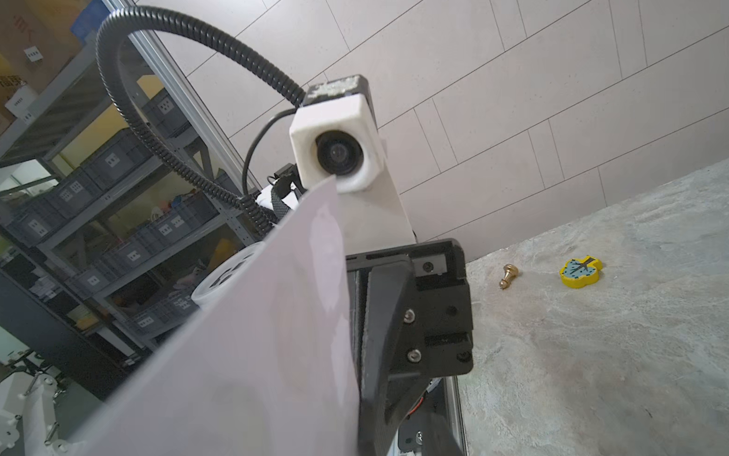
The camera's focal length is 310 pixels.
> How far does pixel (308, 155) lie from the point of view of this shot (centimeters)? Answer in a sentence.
Its depth is about 14.0 cm.
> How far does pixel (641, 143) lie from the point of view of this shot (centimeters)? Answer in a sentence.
Its depth is about 55.3 cm.
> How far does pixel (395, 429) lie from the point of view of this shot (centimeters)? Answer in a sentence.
Its depth is about 14.1 cm.
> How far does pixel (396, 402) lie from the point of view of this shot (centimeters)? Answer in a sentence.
Its depth is about 14.8 cm.
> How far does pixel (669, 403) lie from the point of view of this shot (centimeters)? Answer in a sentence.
Its depth is about 27.9 cm.
